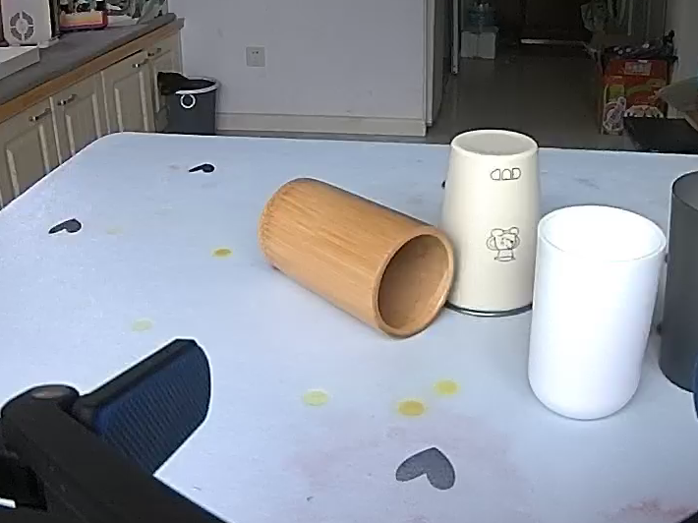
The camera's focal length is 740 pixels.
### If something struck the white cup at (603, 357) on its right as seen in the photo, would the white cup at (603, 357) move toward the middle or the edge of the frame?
the middle

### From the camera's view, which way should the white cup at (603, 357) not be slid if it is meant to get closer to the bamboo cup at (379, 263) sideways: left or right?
right

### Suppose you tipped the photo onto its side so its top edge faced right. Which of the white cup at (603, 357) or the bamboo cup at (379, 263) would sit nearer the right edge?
the bamboo cup

